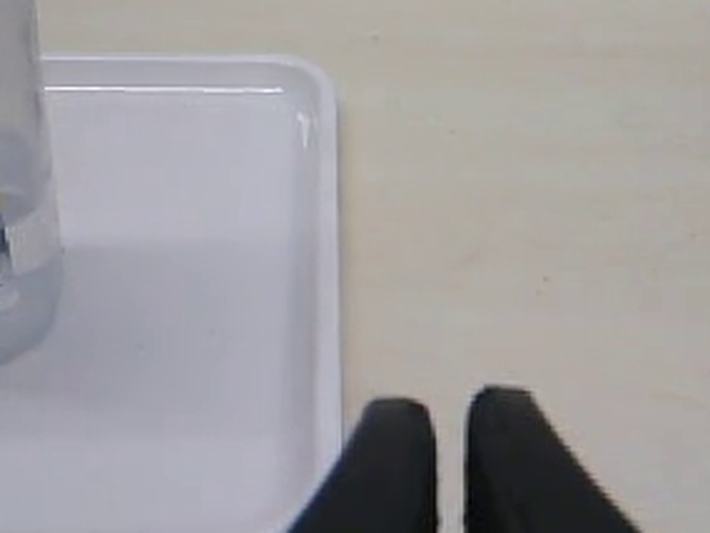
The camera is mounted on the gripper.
- From this vantage point, how far off is pixel (459, 257)? Measure in m. Digits only.
= 0.441
- Range to pixel (514, 230)? Measure in m. Digits only.
= 0.456
- Please verify whether the lens is less than 0.2 m from pixel (295, 110).
= no
- Which is the more faraway one, pixel (472, 138) or pixel (210, 444)?
= pixel (472, 138)
- What is the depth value of pixel (23, 190)? Measure in m. Digits only.
= 0.355
- Between pixel (472, 138) and pixel (227, 362), what's the distance? Measure in m. Digits only.
= 0.162
- what's the real distance pixel (210, 444) to pixel (23, 190)
Measure in m. Digits only.
= 0.092
- How far is pixel (514, 230) from pixel (295, 110)? Measure in m. Digits only.
= 0.114
